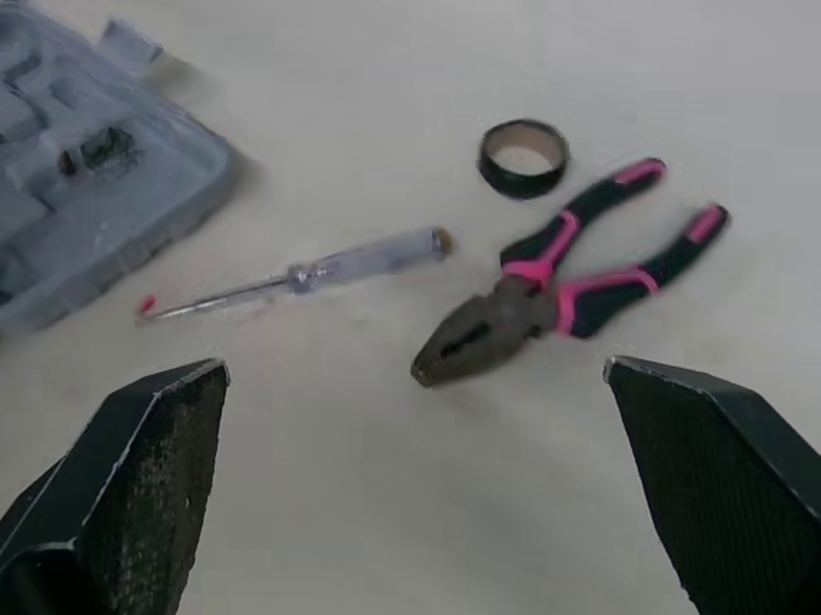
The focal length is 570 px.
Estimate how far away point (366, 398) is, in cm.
21.4
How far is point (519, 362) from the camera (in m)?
0.220
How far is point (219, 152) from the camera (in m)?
0.258
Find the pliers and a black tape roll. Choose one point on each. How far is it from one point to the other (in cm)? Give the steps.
Pliers: pixel (488, 328), depth ~ 20.8 cm
Black tape roll: pixel (529, 135), depth ~ 28.3 cm
Difference across the image ~ 10.6 cm
Depth difference = 28.3 - 20.8 = 7.5 cm
Total distance = sqrt(difference across the image**2 + depth difference**2) = sqrt(10.6**2 + 7.5**2) = 13.0 cm
